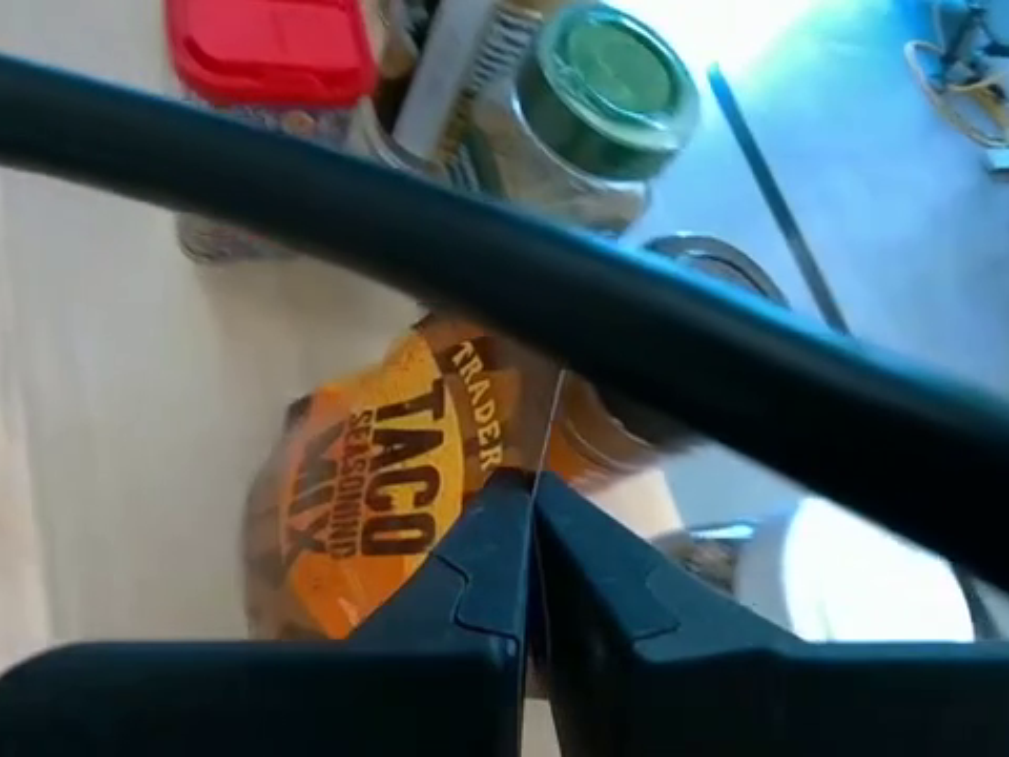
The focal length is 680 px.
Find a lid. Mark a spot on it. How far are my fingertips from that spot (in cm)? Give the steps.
Where the fingertips would meet: pixel (525, 498), depth ≈ 10.9 cm
Lid: pixel (265, 51), depth ≈ 15.6 cm
Ahead = object depth − fingertip depth = 15.6 − 10.9 = 4.7 cm
Right of the fingertips ≈ -5.5 cm
Down from the fingertips ≈ -9.5 cm
Distance = √(ahead² + right² + down²) = √(4.7² + (-5.5)² + (-9.5)²) = 11.9 cm
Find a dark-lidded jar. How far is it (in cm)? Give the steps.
Position in the image: (587, 118)
Opposite edges: (506, 75), (657, 171)
Apparent size = √((657 − 506)² + (171 − 75)²) = 179 px
Real size ≈ 4.4 cm
Distance = focal length × real size ÷ apparent size = 680 × 4.4 ÷ 179 = 16.7 cm
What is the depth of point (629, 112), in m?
0.158
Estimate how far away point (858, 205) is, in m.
2.047
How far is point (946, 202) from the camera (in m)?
2.233
